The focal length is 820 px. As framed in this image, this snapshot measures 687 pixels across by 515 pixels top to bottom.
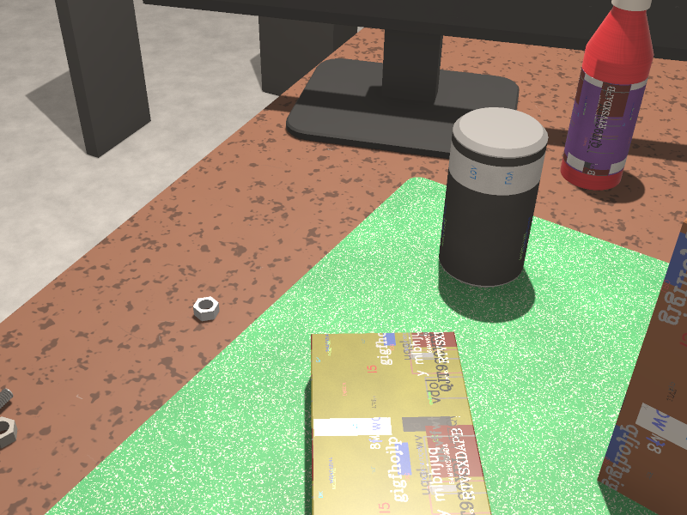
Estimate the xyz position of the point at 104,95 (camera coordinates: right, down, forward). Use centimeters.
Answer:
(-55.0, -37.2, 189.4)

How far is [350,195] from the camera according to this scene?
0.722 meters

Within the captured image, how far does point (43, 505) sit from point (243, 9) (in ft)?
1.711

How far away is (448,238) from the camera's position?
24.23 inches

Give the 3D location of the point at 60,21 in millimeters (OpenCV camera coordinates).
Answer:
(-600, -502, 1745)

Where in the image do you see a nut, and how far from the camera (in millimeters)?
(204,305), 602 millimeters

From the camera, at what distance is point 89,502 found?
0.472 meters

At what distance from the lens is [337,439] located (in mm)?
463

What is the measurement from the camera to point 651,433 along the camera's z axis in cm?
44.4

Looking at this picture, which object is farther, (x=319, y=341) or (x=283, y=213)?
(x=283, y=213)

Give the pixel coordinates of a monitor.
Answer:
(414, 57)

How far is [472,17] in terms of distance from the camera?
76.5 cm

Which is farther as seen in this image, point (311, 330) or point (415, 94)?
point (415, 94)

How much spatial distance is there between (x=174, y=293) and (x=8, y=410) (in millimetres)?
145

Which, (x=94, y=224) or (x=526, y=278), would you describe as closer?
(x=526, y=278)

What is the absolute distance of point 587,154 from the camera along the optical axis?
2.348 feet

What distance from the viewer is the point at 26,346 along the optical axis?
571mm

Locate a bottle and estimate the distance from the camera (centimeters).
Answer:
[609,97], 67.9 centimeters

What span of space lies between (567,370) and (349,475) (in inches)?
7.59

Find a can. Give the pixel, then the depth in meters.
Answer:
[490, 195], 0.570 meters

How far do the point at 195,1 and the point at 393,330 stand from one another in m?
0.426
